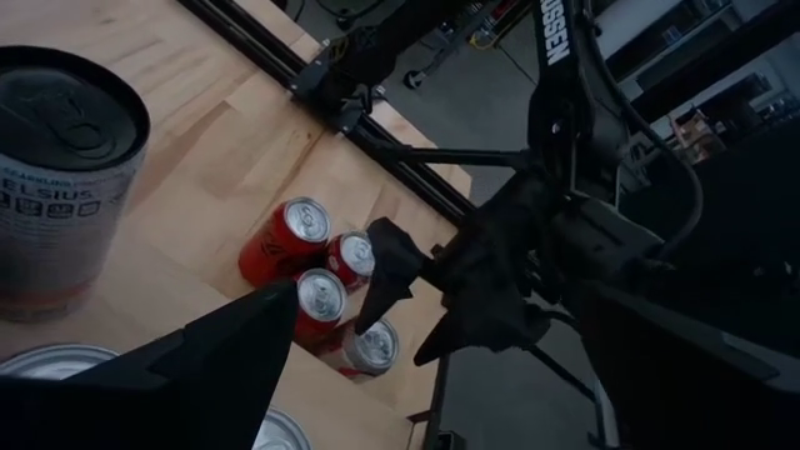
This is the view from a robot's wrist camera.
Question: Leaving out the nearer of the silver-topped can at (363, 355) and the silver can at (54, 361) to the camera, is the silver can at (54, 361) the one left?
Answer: no

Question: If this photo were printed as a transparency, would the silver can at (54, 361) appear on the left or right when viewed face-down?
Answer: right

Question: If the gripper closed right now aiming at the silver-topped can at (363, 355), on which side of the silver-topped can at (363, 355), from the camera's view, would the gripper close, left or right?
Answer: right

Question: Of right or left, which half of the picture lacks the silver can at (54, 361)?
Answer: right

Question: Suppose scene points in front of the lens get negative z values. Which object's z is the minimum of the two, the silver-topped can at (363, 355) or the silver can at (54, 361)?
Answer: the silver-topped can

